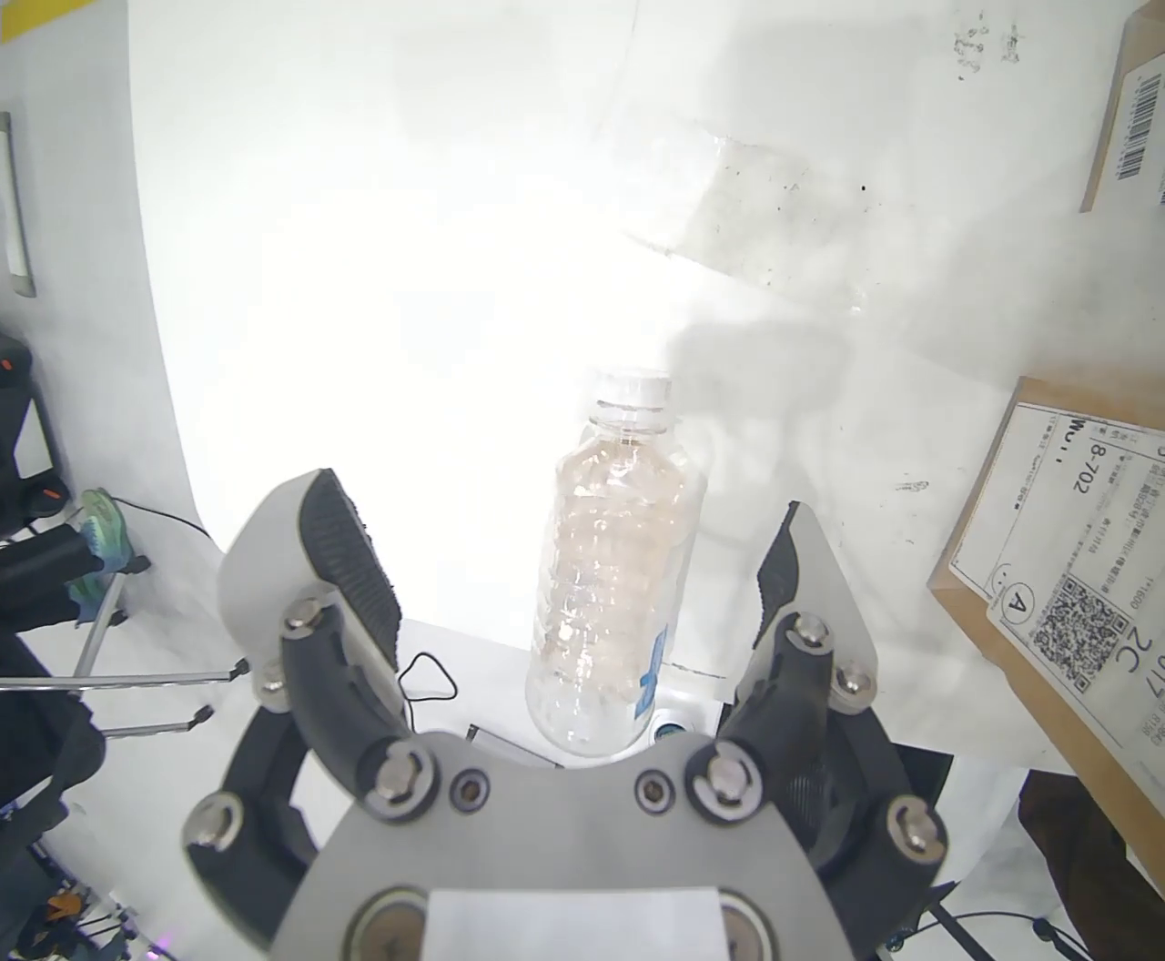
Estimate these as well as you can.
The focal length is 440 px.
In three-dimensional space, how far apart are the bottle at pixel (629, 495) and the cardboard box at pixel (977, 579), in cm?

~14.5 centimeters

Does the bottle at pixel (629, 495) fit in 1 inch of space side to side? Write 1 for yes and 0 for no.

0

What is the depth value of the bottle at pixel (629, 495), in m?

Its depth is about 0.182 meters.

